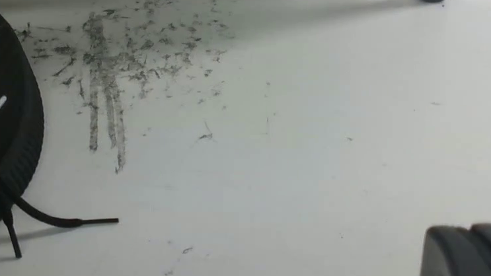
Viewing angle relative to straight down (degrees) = 45 degrees
